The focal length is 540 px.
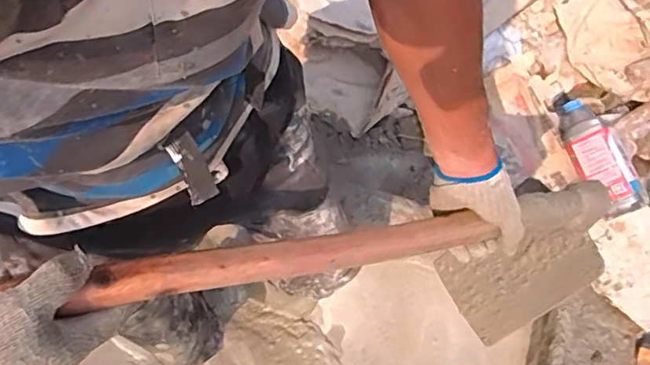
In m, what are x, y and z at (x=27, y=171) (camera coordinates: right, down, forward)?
(-0.196, -0.007, 0.357)

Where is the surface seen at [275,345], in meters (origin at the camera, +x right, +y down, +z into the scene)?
(-0.103, 0.341, 1.115)

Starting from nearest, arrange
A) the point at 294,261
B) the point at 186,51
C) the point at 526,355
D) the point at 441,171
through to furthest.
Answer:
the point at 186,51 < the point at 294,261 < the point at 441,171 < the point at 526,355

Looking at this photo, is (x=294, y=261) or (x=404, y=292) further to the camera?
(x=404, y=292)

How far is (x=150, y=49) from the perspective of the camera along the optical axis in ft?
0.90

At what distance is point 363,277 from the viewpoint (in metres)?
1.17

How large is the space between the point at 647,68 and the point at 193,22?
1.60 meters

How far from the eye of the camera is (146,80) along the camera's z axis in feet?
1.00

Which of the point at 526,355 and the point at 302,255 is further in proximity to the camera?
the point at 526,355

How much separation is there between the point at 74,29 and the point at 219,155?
331 millimetres

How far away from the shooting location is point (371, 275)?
46.25 inches

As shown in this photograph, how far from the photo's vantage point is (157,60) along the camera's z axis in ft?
0.94

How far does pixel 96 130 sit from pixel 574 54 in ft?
5.06

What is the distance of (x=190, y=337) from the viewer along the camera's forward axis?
769 mm

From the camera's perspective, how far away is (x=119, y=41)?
255 mm

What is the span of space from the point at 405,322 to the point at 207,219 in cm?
64.2

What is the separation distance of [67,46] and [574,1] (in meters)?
1.65

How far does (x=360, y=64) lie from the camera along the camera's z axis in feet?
5.04

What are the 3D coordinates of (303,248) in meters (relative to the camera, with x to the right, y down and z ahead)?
(-0.021, 0.062, 0.507)

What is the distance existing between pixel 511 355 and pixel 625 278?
437 millimetres

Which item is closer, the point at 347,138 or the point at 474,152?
the point at 474,152

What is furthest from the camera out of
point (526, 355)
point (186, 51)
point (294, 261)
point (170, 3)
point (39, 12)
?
point (526, 355)

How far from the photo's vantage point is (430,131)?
53.7 cm
